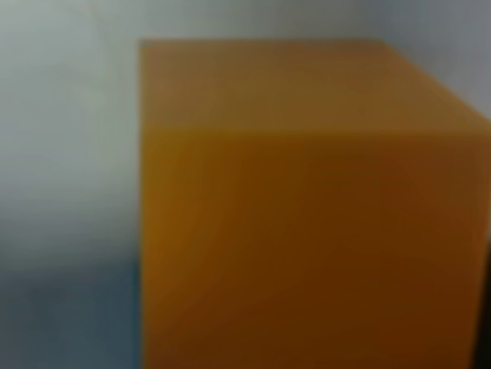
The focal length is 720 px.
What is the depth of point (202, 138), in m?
0.08
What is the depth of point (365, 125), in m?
0.09
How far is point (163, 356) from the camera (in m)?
0.09
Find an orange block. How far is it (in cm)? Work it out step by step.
Position in the image: (307, 206)
Edge pixels: (142, 211), (490, 211)
Size in the image = 490 − 142 = 348 px
Physical size ≈ 4.3 cm
Depth = focal length × physical size ÷ size in the image = 720 × 4.3 ÷ 348 = 8.9 cm
